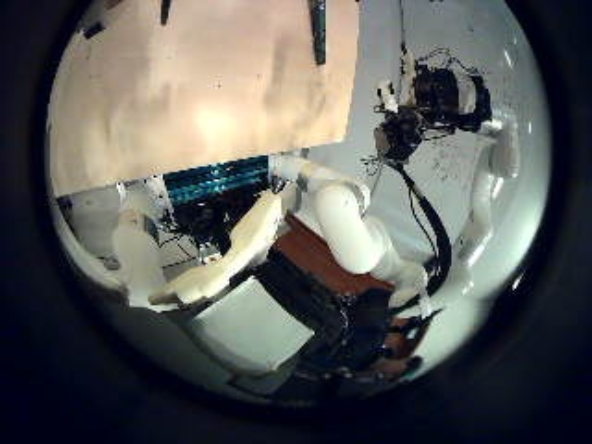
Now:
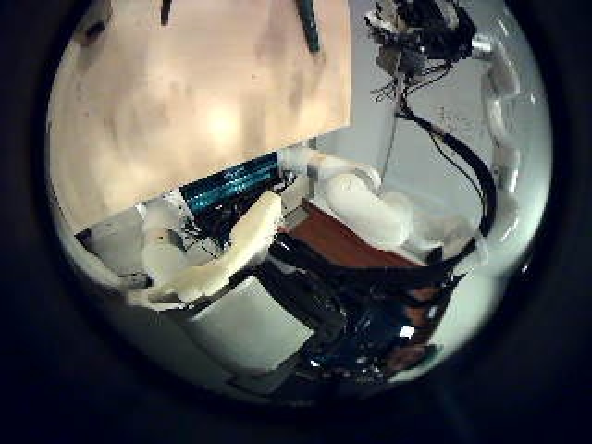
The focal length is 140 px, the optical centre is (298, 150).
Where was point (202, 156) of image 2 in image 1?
[195, 147]
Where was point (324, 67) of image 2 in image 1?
[327, 80]
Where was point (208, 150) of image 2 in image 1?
[201, 143]
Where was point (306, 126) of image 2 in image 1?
[300, 135]
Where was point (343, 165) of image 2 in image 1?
[336, 177]
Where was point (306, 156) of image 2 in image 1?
[297, 164]
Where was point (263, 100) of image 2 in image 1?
[263, 102]
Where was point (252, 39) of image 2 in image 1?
[263, 42]
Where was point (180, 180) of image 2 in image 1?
[169, 167]
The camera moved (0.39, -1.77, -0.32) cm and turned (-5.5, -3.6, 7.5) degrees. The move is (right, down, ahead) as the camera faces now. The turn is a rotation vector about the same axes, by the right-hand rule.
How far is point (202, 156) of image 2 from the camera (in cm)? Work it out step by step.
Same point in image 1: (195, 147)
Lens distortion: too large to triangulate
Depth ≈ 28.1 cm
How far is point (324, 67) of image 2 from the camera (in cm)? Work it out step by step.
Same point in image 1: (327, 80)
Lens distortion: too large to triangulate
Depth ≈ 46.7 cm
